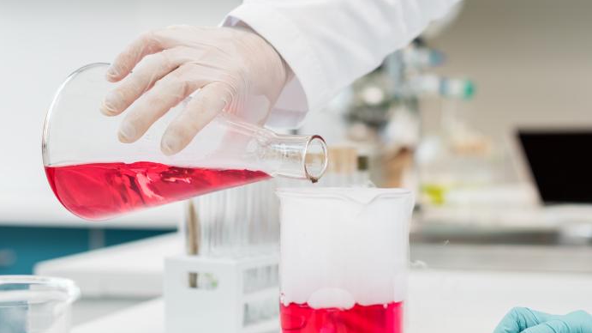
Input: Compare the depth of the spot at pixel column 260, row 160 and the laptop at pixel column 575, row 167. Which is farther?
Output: the laptop at pixel column 575, row 167
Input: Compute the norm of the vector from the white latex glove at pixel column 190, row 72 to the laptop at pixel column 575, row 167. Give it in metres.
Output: 2.00 meters
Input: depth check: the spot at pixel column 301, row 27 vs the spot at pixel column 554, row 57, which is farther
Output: the spot at pixel column 554, row 57
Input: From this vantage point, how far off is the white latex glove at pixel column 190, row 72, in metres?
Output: 1.26 meters
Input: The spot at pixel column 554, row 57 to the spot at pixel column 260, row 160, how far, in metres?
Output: 2.93 meters
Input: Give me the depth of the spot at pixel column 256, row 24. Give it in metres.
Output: 1.44 meters
